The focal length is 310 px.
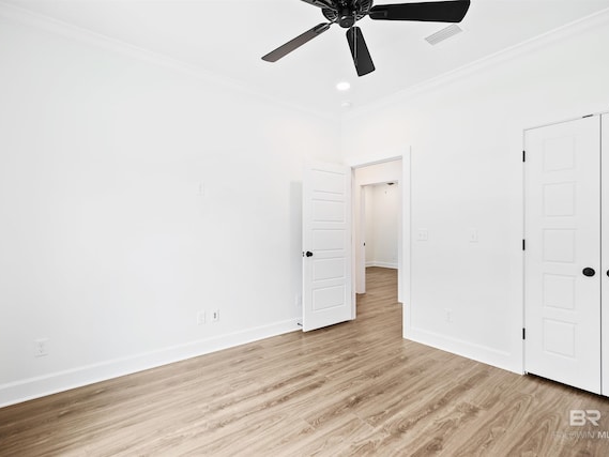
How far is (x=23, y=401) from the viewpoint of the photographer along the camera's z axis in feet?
7.61

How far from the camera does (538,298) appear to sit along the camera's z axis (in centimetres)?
277

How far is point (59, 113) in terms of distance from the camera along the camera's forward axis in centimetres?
251

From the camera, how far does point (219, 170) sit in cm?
340

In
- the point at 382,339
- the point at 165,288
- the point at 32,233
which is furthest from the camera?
the point at 382,339

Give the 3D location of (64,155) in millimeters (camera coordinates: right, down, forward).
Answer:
(-1967, -597, 2529)

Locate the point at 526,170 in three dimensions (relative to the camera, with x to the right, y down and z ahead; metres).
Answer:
(1.96, -0.51, 2.82)

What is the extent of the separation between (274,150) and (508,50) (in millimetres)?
2523

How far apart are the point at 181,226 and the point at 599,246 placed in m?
3.57

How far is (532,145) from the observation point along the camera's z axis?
2.80 m

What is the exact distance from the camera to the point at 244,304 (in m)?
3.59

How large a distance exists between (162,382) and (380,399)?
5.95 feet

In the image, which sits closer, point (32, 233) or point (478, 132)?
point (32, 233)

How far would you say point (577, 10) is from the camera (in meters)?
2.36

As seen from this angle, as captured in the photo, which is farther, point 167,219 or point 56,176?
point 167,219

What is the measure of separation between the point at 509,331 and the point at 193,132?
3617 millimetres

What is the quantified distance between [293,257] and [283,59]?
2258mm

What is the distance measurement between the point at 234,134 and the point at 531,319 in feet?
11.3

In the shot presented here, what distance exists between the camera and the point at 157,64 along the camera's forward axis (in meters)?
2.99

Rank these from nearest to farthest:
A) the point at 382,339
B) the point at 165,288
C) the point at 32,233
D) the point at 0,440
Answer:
the point at 0,440 < the point at 32,233 < the point at 165,288 < the point at 382,339

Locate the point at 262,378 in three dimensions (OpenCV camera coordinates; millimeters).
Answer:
(-368, 1307, 2730)

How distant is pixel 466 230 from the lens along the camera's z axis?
325cm

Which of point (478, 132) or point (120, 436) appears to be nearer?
point (120, 436)
